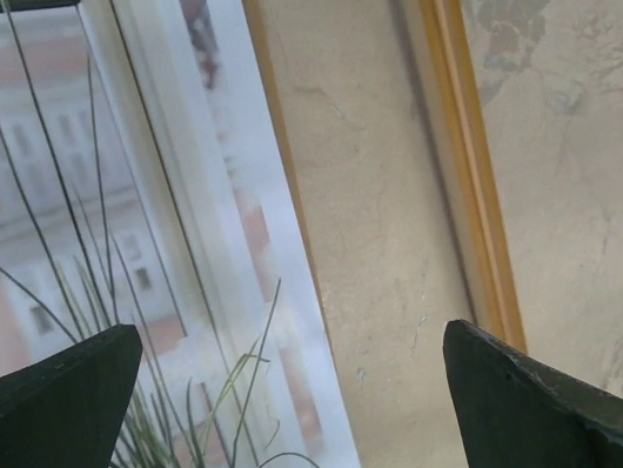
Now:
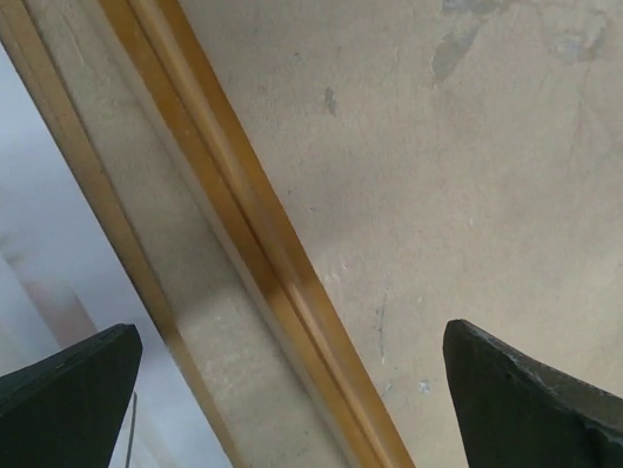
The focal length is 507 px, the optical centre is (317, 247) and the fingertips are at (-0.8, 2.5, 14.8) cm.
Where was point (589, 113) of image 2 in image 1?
[568, 151]
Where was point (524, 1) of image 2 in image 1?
[533, 68]
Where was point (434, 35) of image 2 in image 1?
[476, 80]
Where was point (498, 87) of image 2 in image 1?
[512, 122]
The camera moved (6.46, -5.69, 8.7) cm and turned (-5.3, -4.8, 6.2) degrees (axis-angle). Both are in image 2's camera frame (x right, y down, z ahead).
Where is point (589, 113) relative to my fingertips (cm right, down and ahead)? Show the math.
In image 1: (568, 151)
Lens distortion: small
With the camera's turn undone = (568, 151) rotated by (5.3, 4.8, -6.2) degrees = (615, 64)
Disparity in y = 64 - 113 = -49 px
Pixels from centre = 64 - 247 = -183 px
Depth = (focal length · move down - pixels from centre · move ahead) / disparity = (507 · (-5.69) - (-183) · 8.7) / (-49) = (-2884.83 - (-1592.1)) / (-49) = -1292.73 / (-49) = 26.4 cm
Right of the camera ≈ 14.4 cm
Down from the camera ≈ -7.0 cm
Offset = (right, down, depth) - fingertips = (14.4, -7.0, 26.4) - (-0.8, 2.5, 14.8) = (15.2, -9.5, 11.6) cm
Would the fingertips close on that exact spot? no
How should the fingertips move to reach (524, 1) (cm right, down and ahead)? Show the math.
In image 1: (533, 68)
Lens distortion: small
With the camera's turn undone = (533, 68) rotated by (5.3, 4.8, -6.2) degrees = (570, -22)
Disparity in x = 570 - 524 = 46 px
Pixels from centre = 570 - 317 = 253 px
Depth = (focal length · move right - pixels from centre · move ahead) / disparity = (507 · 6.46 - 253 · 8.7) / 46 = (3275.22 - 2201.1) / 46 = 1074.12 / 46 = 23.4 cm
Right of the camera = (x - centre x) · depth / focal length = (524 - 317) · 23.4 / 507 = 9.6 cm
Down from the camera = (y - centre y) · depth / focal length = (1 - 247) · 23.4 / 507 = -11.4 cm
Offset = (right, down, depth) - fingertips = (9.6, -11.4, 23.4) - (-0.8, 2.5, 14.8) = (10.4, -13.9, 8.6) cm
Would the fingertips close on that exact spot? no
